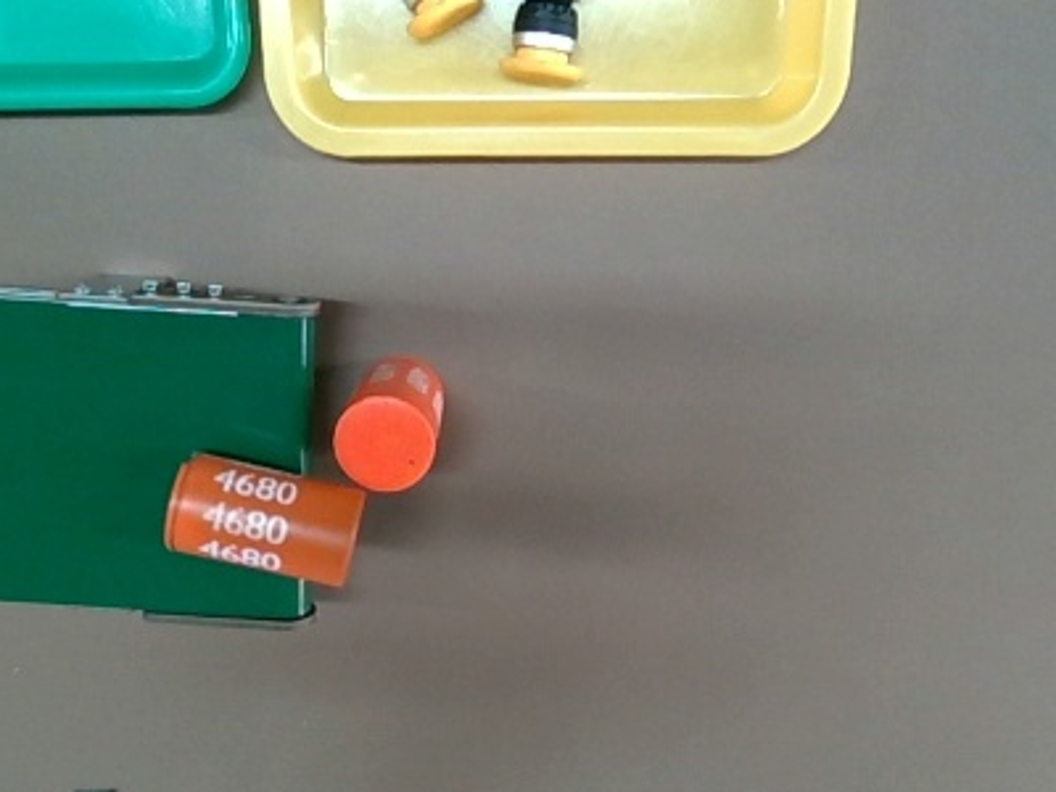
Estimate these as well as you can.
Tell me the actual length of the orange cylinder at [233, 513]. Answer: 84 millimeters.
